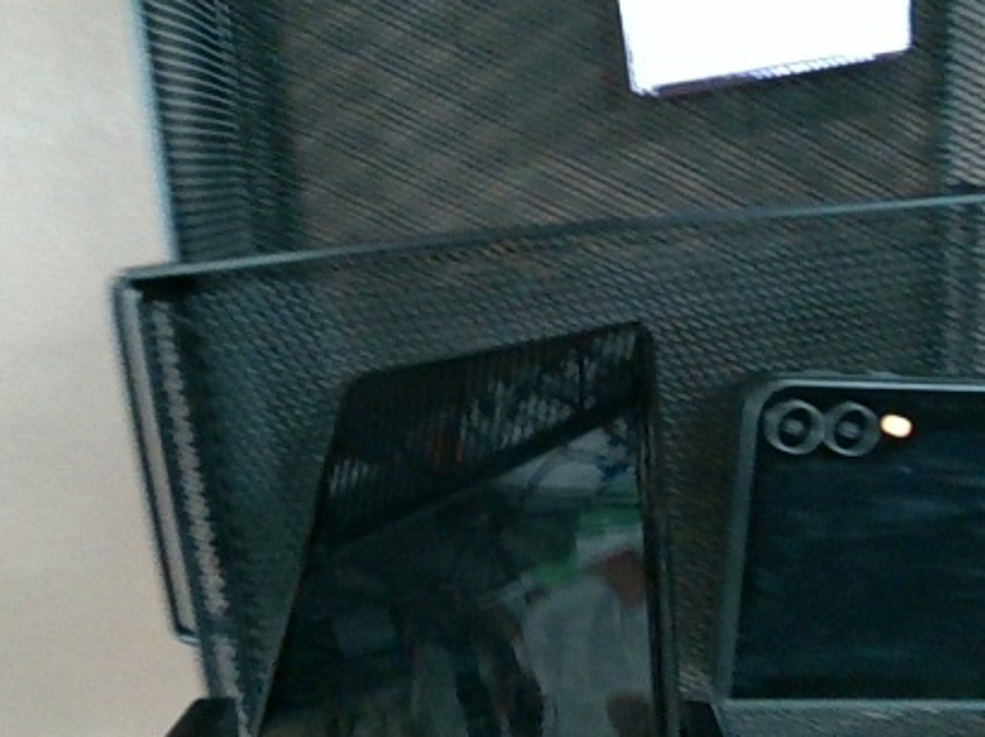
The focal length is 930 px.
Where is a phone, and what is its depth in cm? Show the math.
Position in the image: (882, 488)
Edges: (863, 701), (892, 380)
Size in pixels = √((892 − 863)² + (701 − 380)²) = 322 px
Actual size ≈ 8.0 cm
Distance = focal length × actual size ÷ size in pixels = 930 × 8.0 ÷ 322 = 23.1 cm
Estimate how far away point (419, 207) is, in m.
0.330
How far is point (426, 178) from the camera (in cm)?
32.8
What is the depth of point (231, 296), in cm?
19.3
